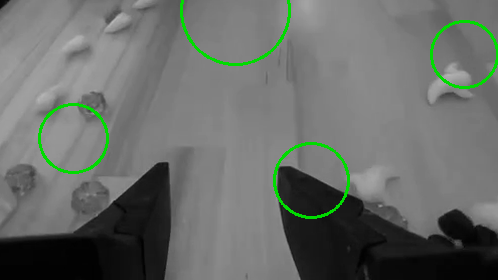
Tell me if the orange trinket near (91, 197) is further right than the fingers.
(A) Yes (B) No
(B)

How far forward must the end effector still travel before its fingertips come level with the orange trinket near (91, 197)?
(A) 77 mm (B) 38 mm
(A)

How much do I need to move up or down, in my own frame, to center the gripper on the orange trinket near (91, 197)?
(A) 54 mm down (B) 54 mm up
(A)

